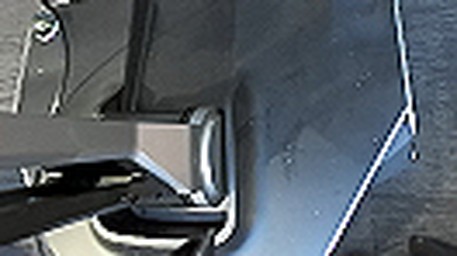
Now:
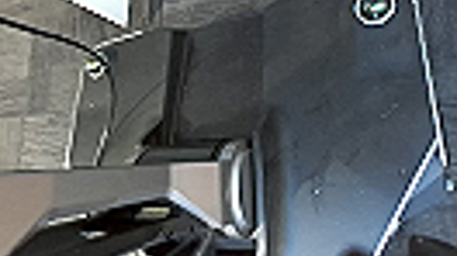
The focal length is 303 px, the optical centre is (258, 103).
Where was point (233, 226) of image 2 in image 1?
[202, 193]
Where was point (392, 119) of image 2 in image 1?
[365, 87]
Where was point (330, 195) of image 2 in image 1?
[303, 163]
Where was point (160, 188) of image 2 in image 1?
[124, 148]
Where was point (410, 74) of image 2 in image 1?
[384, 43]
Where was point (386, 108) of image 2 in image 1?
[359, 77]
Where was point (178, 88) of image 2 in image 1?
[141, 54]
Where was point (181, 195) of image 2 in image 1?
[147, 157]
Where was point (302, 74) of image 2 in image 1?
[276, 41]
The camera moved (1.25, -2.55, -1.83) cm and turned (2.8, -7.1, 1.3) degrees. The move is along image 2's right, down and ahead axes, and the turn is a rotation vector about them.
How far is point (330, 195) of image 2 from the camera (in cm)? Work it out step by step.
Match in image 1: (303, 163)
Lens distortion: small
Without the rotation = (303, 163) rotated by (-2.8, 7.1, -1.3) degrees = (345, 179)
Disparity in y = 179 - 195 = -16 px
Pixels from centre = 179 - 103 = 76 px
Depth = (focal length * move down - pixels from centre * move ahead) / disparity = (303 * (-2.55) - 76 * (-1.83)) / (-16) = (-772.65 - (-139.08)) / (-16) = -633.57 / (-16) = 39.6 cm
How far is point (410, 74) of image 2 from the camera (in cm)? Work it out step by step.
Match in image 1: (384, 43)
Lens distortion: small
Without the rotation = (384, 43) rotated by (-2.8, 7.1, -1.3) degrees = (428, 52)
Disparity in y = 52 - 74 = -22 px
Pixels from centre = 52 - 103 = -51 px
Depth = (focal length * move down - pixels from centre * move ahead) / disparity = (303 * (-2.55) - (-51) * (-1.83)) / (-22) = (-772.65 - 93.33) / (-22) = -865.98 / (-22) = 39.4 cm
